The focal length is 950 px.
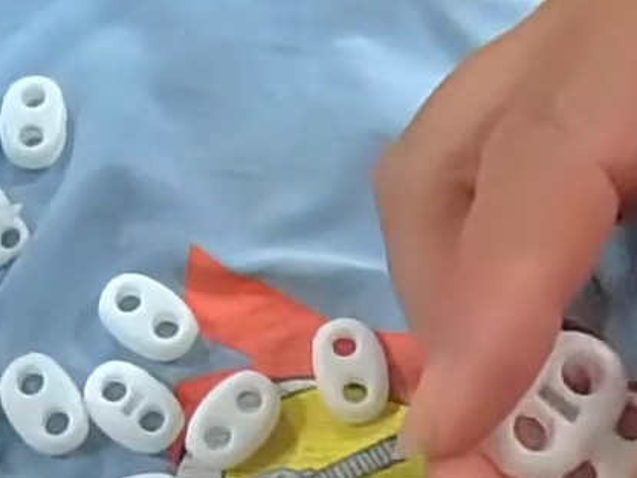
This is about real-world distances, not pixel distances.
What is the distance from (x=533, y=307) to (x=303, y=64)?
125 mm

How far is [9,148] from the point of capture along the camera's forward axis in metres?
0.21

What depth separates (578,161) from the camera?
12.2 centimetres

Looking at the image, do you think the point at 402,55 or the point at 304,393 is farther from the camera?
the point at 402,55

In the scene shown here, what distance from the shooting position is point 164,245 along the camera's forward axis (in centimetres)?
20.9

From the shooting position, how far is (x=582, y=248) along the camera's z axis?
122 millimetres

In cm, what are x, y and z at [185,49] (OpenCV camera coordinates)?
(-3.2, -4.5, 22.8)

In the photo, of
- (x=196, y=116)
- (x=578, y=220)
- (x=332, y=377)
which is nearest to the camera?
(x=578, y=220)

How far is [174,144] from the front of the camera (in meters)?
0.22

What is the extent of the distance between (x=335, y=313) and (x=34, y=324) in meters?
0.07

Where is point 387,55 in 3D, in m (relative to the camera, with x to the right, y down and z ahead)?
(0.016, -0.043, 0.232)

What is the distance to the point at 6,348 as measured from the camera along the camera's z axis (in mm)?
198

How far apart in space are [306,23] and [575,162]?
123 millimetres

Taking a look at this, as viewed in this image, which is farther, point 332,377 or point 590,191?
point 332,377

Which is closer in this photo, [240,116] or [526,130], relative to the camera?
[526,130]

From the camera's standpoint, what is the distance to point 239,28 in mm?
231

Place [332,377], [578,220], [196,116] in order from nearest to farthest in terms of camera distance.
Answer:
[578,220], [332,377], [196,116]

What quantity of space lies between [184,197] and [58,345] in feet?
0.14

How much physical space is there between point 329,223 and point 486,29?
0.200 ft

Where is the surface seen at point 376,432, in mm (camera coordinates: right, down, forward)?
(12, 40, 197)

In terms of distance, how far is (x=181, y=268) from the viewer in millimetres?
209

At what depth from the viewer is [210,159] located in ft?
0.72

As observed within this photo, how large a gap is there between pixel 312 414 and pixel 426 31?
95 mm
